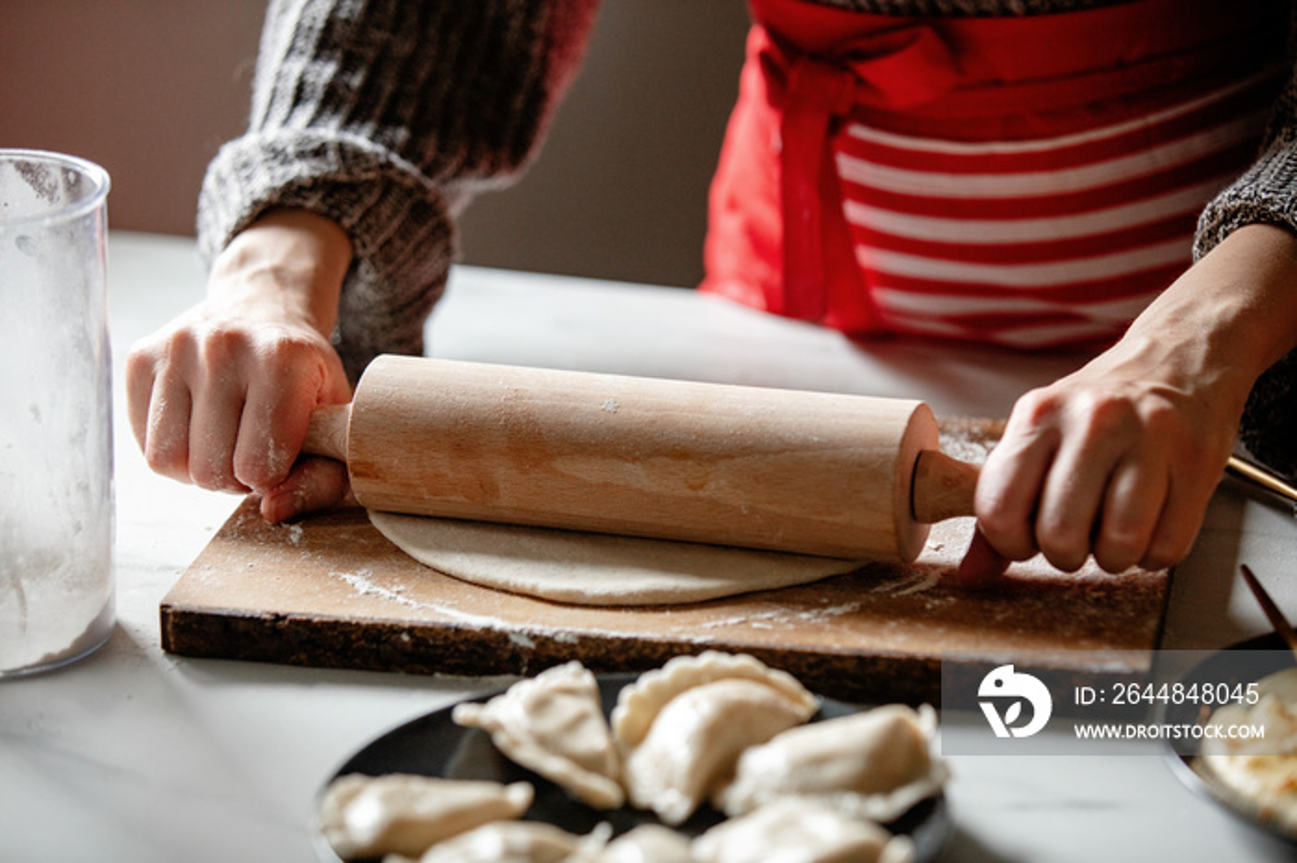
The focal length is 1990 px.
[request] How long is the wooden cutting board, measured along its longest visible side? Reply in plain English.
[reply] About 408 millimeters, I think.
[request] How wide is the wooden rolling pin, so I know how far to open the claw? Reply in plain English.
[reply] About 66 millimeters across.
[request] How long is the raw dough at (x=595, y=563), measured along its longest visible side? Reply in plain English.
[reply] Looks like 212 millimeters.
